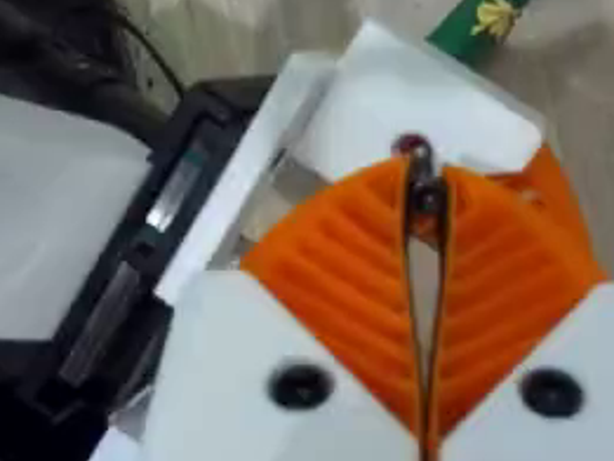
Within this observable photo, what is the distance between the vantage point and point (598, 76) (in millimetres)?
364

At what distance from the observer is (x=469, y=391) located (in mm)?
123

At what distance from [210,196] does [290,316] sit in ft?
0.299

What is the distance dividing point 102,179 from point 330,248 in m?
0.085

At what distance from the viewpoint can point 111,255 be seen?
0.726 ft

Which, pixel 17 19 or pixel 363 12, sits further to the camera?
pixel 363 12

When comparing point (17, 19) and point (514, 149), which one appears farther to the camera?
point (17, 19)

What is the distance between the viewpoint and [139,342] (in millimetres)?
242

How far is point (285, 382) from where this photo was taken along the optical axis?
12.2cm

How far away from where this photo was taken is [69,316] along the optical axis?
227 millimetres

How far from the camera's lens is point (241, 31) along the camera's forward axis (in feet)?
1.373

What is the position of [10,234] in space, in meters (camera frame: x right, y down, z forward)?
(-0.066, 0.000, 0.203)

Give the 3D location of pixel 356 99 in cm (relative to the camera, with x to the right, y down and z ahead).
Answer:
(1.2, -3.2, 21.1)

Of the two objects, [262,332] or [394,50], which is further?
[394,50]

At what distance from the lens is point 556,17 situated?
0.366 m

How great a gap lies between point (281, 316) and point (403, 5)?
11.32 inches

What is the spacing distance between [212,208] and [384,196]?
0.226ft
